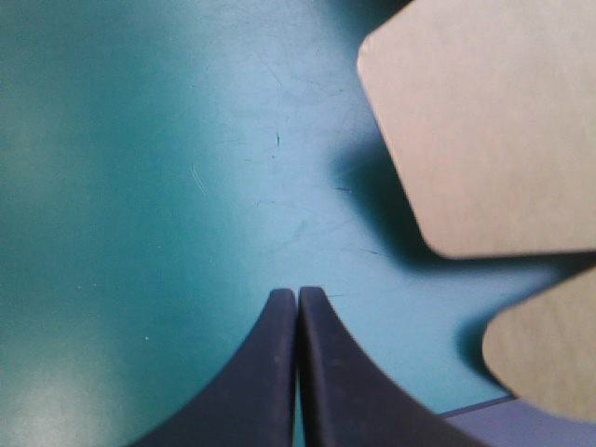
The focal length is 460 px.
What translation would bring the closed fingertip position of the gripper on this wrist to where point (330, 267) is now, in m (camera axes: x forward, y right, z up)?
(0.137, 0.018, -0.006)

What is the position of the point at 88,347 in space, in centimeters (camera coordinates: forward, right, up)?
(23.3, -10.3, -7.4)

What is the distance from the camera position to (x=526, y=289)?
0.261 metres

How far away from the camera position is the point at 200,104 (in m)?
0.288

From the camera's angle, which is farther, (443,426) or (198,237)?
(198,237)

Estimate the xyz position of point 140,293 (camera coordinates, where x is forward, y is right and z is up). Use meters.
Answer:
(0.244, -0.081, -0.049)

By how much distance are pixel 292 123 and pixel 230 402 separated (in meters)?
0.233

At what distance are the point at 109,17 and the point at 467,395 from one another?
0.311 meters

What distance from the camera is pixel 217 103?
0.289m

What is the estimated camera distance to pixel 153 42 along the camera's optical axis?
0.987ft

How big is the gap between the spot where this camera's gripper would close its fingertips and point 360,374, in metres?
0.044

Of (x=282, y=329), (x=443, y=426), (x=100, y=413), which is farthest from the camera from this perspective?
(x=100, y=413)

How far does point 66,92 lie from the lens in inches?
11.13

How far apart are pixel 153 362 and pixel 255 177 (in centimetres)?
11.4

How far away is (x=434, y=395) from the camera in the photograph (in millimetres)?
237

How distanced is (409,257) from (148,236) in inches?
5.77

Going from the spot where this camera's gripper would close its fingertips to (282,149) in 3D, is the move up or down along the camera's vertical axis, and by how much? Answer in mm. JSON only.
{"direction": "up", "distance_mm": 63}

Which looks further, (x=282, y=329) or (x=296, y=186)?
(x=296, y=186)

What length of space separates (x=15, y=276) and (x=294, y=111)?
0.181m

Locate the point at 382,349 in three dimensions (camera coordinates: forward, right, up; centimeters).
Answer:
(24.3, 4.6, -7.8)

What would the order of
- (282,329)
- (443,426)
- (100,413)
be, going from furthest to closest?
(100,413), (282,329), (443,426)

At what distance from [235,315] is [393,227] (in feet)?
0.337

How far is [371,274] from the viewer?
0.257 meters

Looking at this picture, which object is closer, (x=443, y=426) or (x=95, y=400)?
(x=443, y=426)

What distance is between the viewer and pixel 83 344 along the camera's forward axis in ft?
0.765

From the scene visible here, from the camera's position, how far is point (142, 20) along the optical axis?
30.6 centimetres

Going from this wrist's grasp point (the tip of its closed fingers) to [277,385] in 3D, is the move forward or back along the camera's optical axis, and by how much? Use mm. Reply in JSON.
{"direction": "back", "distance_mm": 46}
